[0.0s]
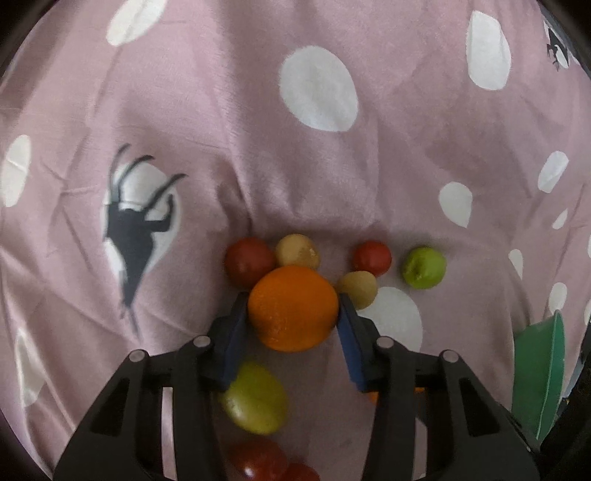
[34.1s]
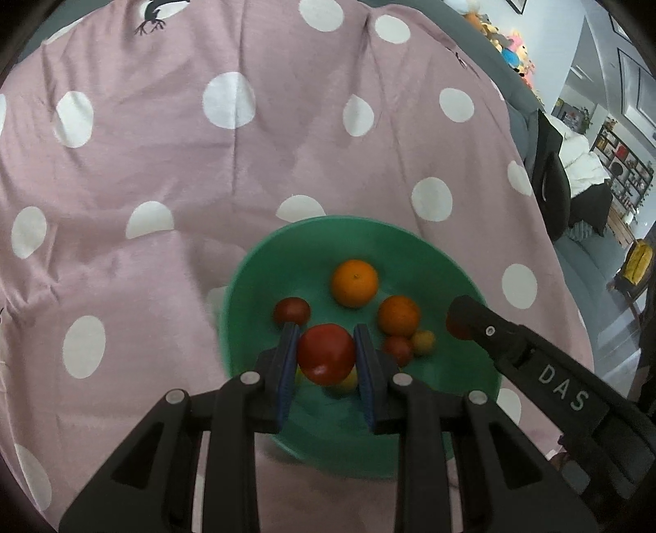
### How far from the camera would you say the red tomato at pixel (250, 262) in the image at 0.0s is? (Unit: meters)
The camera is separated from the red tomato at pixel (250, 262) in the image at 0.0s by 0.118 metres.

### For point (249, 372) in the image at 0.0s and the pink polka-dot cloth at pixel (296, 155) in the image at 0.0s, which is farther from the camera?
Ranking point (249, 372) in the image at 0.0s and the pink polka-dot cloth at pixel (296, 155) in the image at 0.0s by depth, the farther comes out as the pink polka-dot cloth at pixel (296, 155) in the image at 0.0s.

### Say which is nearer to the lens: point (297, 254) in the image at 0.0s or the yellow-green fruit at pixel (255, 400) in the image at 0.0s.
For point (297, 254) in the image at 0.0s versus the yellow-green fruit at pixel (255, 400) in the image at 0.0s, closer to the camera is the yellow-green fruit at pixel (255, 400) in the image at 0.0s.

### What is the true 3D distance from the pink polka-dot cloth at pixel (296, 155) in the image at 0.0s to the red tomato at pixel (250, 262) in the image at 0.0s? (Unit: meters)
As the crow flies, the pink polka-dot cloth at pixel (296, 155) in the image at 0.0s to the red tomato at pixel (250, 262) in the image at 0.0s is 0.065 metres.

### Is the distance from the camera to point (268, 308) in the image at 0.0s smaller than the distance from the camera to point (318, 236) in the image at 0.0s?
yes

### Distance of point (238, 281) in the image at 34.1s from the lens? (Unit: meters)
The image puts point (238, 281) in the image at 34.1s at a depth of 0.151 metres.

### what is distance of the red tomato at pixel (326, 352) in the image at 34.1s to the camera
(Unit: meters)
The camera depth at the red tomato at pixel (326, 352) in the image at 34.1s is 0.103 metres.

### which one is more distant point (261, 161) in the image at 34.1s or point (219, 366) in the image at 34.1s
Of point (261, 161) in the image at 34.1s and point (219, 366) in the image at 34.1s, the one sitting further away is point (261, 161) in the image at 34.1s.

